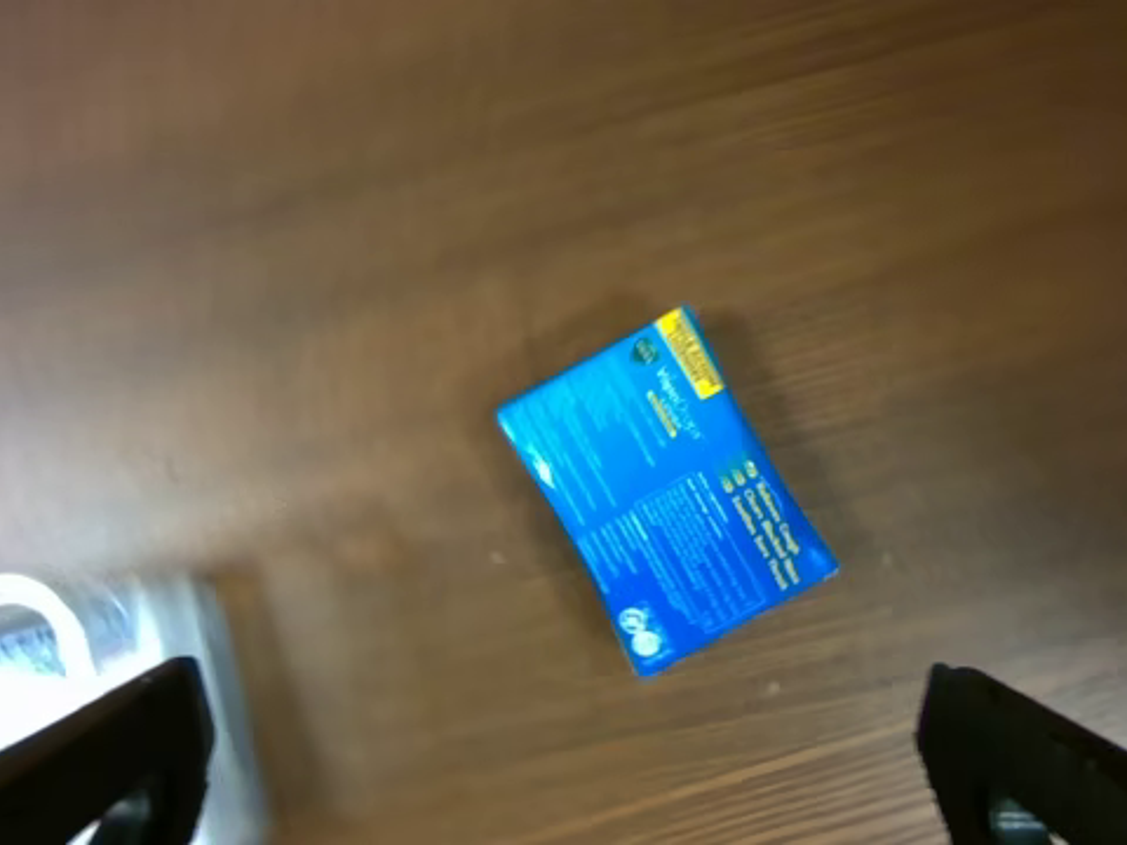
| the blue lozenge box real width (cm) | 7.4 |
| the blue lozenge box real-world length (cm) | 10.9 |
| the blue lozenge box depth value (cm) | 27.4 |
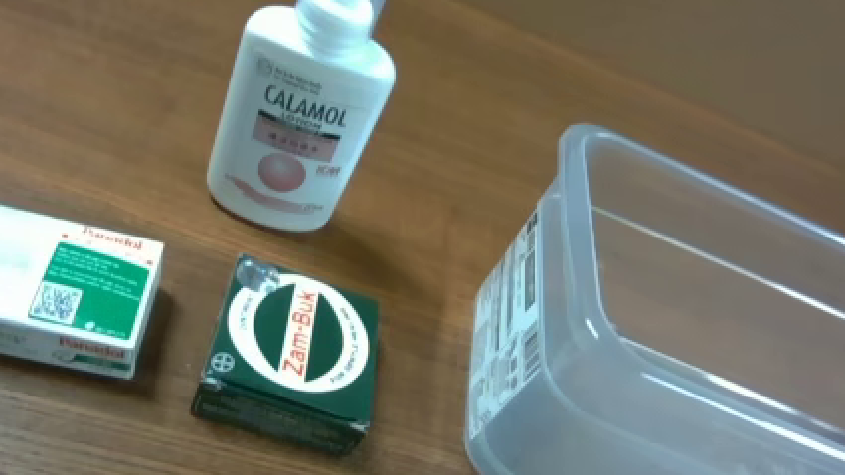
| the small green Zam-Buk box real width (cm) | 6.1 |
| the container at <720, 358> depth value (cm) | 33.6 |
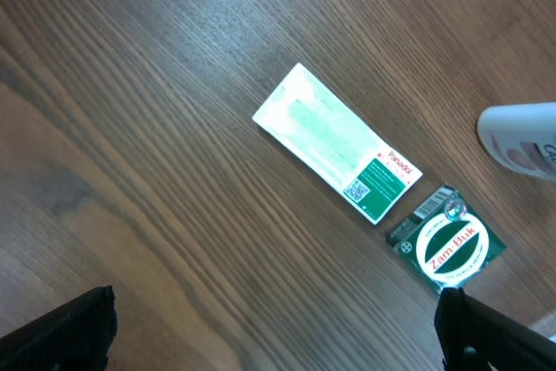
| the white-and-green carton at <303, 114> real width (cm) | 4.8 |
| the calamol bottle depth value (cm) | 18.9 |
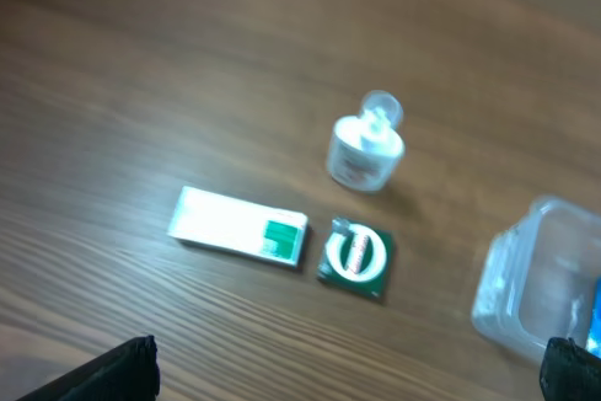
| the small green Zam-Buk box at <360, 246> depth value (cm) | 39.3 |
